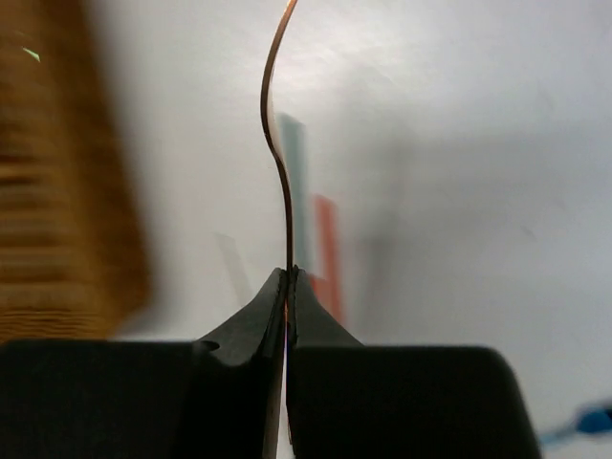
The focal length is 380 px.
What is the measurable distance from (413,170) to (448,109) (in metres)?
0.037

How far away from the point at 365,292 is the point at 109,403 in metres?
0.222

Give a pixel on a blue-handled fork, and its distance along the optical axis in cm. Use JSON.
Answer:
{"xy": [588, 420], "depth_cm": 23.8}

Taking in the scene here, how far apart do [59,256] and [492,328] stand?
12.15 inches

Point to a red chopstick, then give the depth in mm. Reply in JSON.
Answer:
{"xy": [328, 249], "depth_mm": 240}

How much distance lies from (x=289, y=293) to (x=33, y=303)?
0.279 m

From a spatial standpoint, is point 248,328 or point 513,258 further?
point 513,258

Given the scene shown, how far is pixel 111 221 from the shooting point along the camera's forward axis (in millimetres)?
211

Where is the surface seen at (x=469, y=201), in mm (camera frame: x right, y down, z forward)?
(94, -20, 214)

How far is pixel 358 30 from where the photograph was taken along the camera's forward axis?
0.658 ft

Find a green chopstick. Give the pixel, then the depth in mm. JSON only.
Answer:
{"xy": [292, 163], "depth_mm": 229}

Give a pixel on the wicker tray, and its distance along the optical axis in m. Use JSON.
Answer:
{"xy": [68, 191], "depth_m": 0.194}

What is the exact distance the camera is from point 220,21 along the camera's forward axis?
21.3cm

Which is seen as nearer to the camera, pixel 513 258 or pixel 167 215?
pixel 513 258

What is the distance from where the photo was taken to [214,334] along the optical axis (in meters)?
0.083

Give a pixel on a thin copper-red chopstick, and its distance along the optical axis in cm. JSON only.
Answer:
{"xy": [289, 239], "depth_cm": 24.0}

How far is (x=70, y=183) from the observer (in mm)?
191

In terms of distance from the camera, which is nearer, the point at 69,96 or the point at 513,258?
the point at 69,96

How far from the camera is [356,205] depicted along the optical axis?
0.228 meters

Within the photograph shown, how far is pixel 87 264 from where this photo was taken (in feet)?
0.664

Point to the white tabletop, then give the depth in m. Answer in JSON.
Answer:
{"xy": [459, 143], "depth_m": 0.207}

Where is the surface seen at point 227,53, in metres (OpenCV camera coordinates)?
(-0.046, -0.107, 0.218)

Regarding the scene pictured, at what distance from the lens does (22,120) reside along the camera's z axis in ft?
0.806
